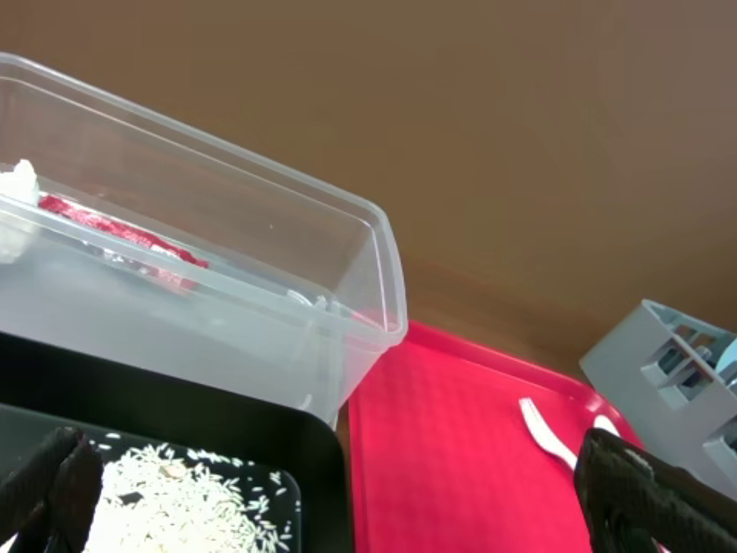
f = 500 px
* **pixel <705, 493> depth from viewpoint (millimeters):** 69
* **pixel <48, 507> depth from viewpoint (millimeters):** 77
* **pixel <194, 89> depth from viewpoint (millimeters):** 529
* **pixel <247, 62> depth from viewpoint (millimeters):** 521
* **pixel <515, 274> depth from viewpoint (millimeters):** 696
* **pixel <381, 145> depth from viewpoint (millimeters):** 582
